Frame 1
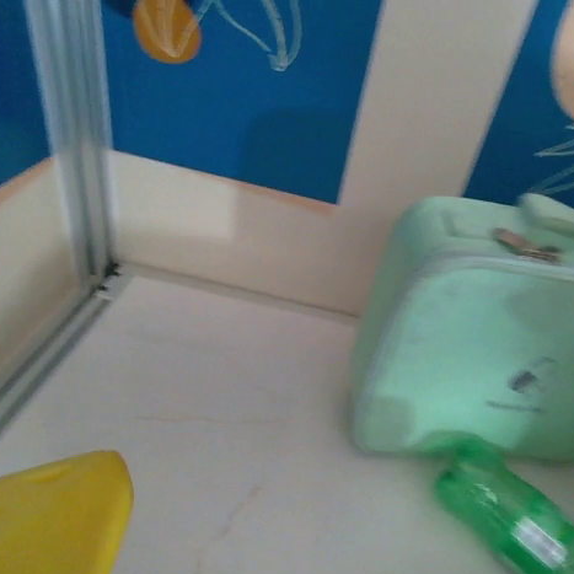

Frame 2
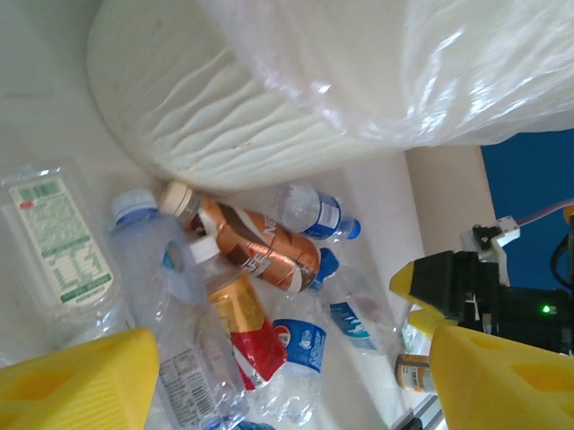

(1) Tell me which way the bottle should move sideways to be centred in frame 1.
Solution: left
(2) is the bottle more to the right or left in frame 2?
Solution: left
